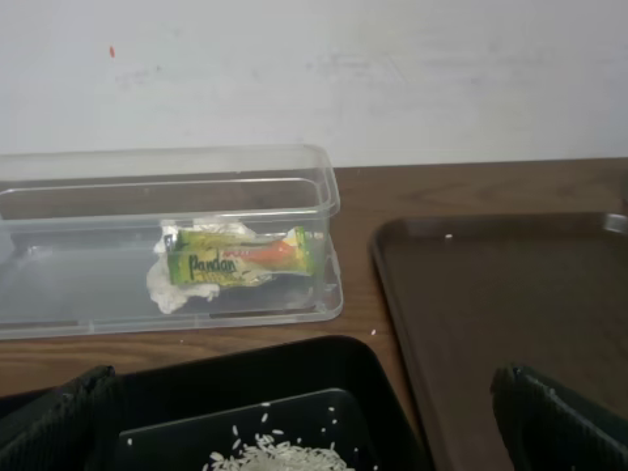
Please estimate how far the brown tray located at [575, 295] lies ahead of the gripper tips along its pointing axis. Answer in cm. approx. 24.0 cm
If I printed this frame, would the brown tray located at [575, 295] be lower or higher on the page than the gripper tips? higher
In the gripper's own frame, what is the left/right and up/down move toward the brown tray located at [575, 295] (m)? 0.236 m right / 0.137 m down
